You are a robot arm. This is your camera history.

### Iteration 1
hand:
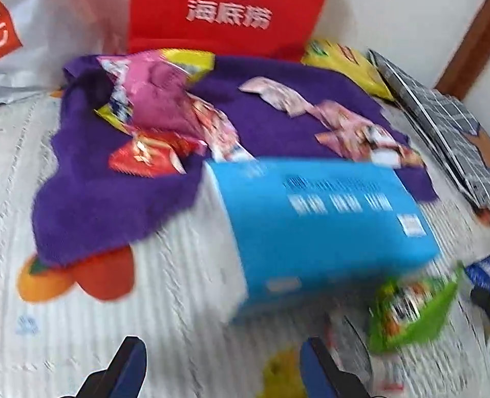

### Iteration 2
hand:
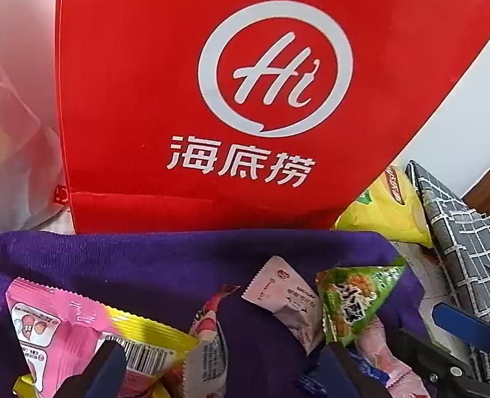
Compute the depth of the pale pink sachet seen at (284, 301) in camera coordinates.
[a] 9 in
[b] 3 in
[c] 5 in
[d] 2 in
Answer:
[a] 9 in
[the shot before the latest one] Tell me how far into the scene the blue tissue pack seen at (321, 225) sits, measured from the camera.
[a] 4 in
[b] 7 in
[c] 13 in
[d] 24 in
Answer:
[b] 7 in
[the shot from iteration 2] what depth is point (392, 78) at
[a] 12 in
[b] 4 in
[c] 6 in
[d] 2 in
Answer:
[c] 6 in
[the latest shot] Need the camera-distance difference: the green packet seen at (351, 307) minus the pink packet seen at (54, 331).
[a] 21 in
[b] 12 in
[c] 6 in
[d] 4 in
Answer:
[d] 4 in
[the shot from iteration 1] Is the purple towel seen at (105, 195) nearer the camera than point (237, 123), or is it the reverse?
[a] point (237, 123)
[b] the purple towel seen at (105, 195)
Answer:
[b] the purple towel seen at (105, 195)
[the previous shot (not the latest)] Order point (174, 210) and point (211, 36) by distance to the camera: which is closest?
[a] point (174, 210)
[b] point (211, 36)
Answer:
[a] point (174, 210)
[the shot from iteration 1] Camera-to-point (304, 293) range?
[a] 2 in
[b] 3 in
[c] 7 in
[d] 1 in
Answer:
[c] 7 in
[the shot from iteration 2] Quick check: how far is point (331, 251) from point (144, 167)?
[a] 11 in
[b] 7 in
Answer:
[b] 7 in
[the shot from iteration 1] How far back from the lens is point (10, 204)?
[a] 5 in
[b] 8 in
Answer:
[b] 8 in
